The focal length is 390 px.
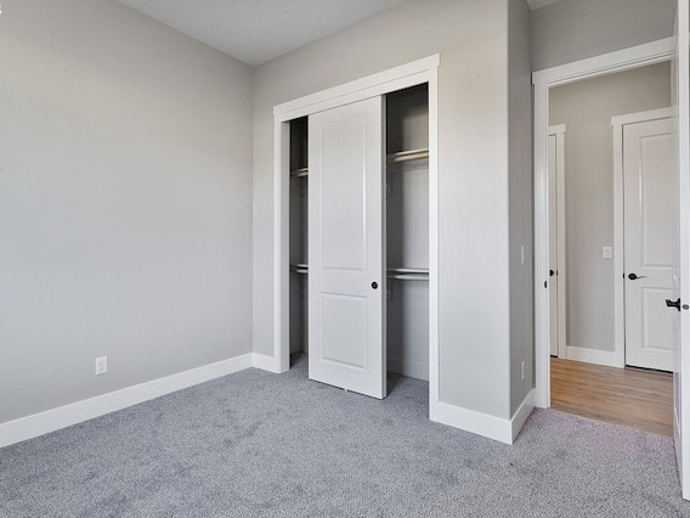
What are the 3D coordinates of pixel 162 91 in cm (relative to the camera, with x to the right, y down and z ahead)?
(-141, -129, 298)

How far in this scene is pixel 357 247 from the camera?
3.04m

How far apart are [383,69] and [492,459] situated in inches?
102

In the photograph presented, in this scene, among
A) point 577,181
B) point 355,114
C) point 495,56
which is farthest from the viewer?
point 577,181

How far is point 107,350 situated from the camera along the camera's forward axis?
8.75 feet

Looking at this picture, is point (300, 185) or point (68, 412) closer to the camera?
point (68, 412)

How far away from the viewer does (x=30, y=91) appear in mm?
2293

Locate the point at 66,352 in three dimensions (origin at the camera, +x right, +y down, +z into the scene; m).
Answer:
(-1.79, 0.60, 2.45)

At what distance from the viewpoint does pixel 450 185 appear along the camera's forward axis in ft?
8.32

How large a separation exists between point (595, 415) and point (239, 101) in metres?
3.77

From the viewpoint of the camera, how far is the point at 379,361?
295cm

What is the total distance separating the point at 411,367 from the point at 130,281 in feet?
7.87

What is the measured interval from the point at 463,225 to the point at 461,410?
1.16 meters

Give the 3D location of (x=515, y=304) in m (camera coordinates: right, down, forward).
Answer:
(1.07, 0.29, 2.48)

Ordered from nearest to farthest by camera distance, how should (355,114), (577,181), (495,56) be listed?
(495,56), (355,114), (577,181)

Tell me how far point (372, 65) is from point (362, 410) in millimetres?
2500

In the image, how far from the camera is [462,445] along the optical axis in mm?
2256

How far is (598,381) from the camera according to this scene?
134 inches

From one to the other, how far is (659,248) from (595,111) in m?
1.44

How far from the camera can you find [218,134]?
339 centimetres

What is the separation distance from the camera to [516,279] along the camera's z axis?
2505 millimetres

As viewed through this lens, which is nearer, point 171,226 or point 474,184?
point 474,184

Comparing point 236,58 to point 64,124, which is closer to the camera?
point 64,124
